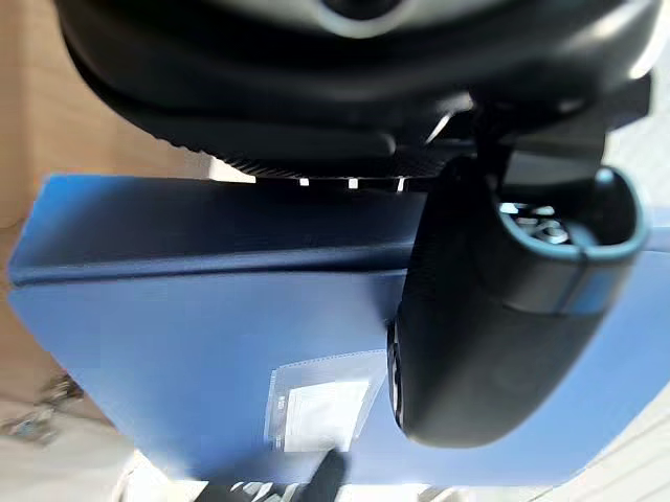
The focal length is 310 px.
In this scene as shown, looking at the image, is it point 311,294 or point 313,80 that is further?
point 311,294

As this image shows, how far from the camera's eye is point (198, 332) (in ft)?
0.293

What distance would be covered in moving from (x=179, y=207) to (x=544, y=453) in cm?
22.2

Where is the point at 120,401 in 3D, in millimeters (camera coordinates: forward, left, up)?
(114, 83, -50)

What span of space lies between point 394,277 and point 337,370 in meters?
0.044

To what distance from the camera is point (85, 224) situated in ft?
0.261

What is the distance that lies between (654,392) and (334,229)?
169 millimetres

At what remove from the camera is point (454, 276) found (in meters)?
0.051

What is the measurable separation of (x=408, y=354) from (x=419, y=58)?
0.053 metres

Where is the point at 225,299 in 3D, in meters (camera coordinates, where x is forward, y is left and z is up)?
(0.081, 0.032, -0.009)

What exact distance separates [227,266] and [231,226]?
11 mm

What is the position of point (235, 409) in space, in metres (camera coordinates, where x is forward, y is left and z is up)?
(0.122, 0.044, -0.056)

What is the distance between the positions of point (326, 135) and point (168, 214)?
50 mm

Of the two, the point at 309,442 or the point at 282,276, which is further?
the point at 309,442

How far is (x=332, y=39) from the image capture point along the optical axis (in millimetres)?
41

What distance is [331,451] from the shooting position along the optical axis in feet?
0.558

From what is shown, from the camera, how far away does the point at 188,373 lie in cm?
10.4

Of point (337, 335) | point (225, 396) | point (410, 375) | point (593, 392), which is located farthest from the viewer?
point (593, 392)

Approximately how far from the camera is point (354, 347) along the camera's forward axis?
0.317 ft

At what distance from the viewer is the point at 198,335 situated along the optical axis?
9.0 cm

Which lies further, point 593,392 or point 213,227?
point 593,392

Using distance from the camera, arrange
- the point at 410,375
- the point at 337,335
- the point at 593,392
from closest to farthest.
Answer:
the point at 410,375
the point at 337,335
the point at 593,392

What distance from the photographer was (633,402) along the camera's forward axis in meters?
0.145
